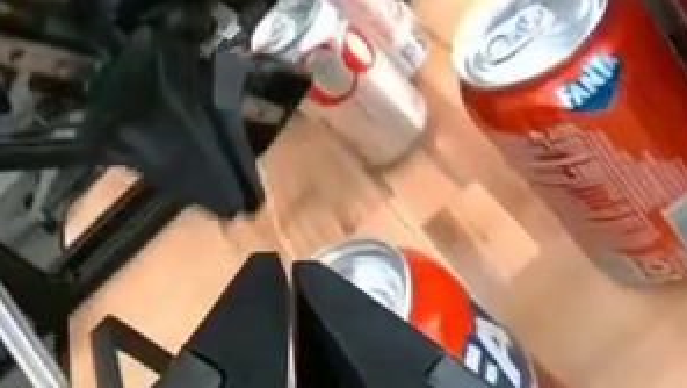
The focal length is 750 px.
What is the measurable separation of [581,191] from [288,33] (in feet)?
0.810

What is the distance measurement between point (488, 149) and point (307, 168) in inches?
6.37

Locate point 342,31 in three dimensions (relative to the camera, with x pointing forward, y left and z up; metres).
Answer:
(0.468, 0.002, 0.101)

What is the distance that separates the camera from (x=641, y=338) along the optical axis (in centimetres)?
30.8

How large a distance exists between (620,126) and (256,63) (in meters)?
0.177

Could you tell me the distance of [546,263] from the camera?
355mm

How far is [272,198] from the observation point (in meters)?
0.601

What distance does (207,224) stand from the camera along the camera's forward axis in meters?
0.638

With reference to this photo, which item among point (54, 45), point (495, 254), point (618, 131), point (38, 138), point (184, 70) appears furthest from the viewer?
point (38, 138)

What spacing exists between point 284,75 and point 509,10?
14.4 cm

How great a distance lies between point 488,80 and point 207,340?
0.638 ft

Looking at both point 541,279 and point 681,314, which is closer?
point 681,314

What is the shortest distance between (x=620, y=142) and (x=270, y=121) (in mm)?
190

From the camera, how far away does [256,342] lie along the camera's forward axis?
0.249 feet

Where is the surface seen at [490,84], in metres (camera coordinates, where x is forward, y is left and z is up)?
(0.251, -0.046, 0.036)

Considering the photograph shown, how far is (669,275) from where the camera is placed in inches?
11.72

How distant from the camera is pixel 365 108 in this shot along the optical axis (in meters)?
0.494

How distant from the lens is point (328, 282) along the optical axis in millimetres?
95

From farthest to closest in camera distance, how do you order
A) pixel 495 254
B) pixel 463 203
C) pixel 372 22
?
pixel 372 22 > pixel 463 203 > pixel 495 254

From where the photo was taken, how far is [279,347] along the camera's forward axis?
0.075 meters

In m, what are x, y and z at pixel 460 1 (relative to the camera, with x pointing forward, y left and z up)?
(0.599, -0.089, 0.151)

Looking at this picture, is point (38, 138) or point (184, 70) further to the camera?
point (38, 138)

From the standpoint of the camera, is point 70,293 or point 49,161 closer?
point 49,161
